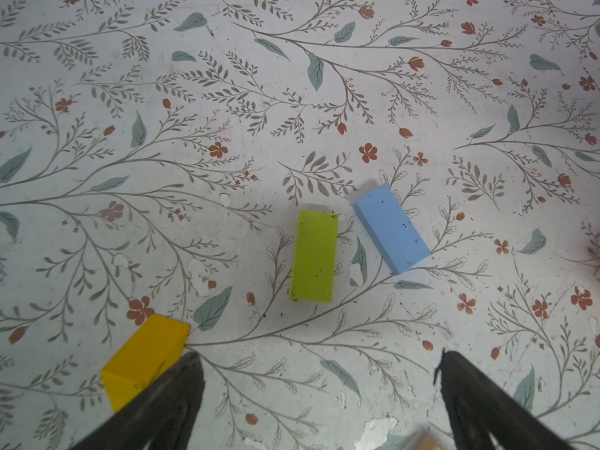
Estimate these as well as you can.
**If someone said the camera shows the blue block @ (x=399, y=242) on the gripper's left, would you agree or disagree?
A) agree B) disagree**
B

**A graduated filter darkens the photo progressively toward its top edge. Which of the green block @ (x=314, y=261) or the yellow block @ (x=149, y=353) gets darkened more?
A) the green block B) the yellow block**
A

**Were the blue block @ (x=399, y=242) swapped with the yellow block @ (x=149, y=353), would the blue block @ (x=399, y=242) move toward the left side of the frame?
A) yes B) no**
A

